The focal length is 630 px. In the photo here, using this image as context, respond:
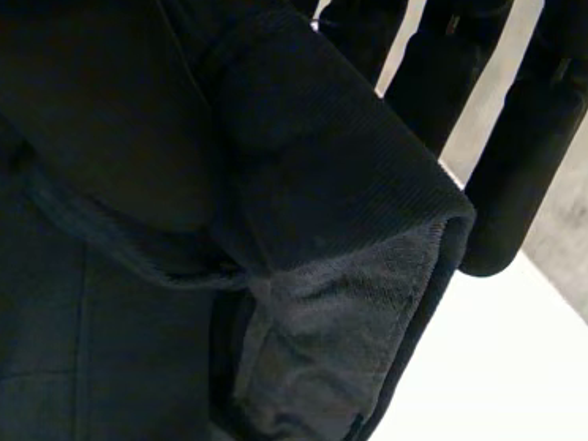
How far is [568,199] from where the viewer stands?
658mm

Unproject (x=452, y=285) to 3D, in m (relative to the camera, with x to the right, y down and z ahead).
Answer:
(0.143, 0.059, 0.561)

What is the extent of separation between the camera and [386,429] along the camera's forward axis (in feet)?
1.288

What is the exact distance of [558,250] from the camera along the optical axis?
2.201 feet

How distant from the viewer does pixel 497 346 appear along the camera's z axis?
20.94 inches

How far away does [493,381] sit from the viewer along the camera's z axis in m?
0.493

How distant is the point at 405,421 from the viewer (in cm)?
40.7

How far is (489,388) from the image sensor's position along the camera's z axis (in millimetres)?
483

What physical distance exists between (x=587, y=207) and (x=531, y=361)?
0.194 meters

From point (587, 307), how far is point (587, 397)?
0.131 metres

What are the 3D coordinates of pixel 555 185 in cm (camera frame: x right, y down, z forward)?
(27.8, -3.6, 66.5)

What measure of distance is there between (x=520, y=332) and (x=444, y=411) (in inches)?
6.86

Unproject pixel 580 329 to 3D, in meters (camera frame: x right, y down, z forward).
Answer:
(0.301, 0.115, 0.647)

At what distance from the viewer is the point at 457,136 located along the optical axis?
72.8cm

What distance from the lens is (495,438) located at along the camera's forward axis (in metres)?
0.444
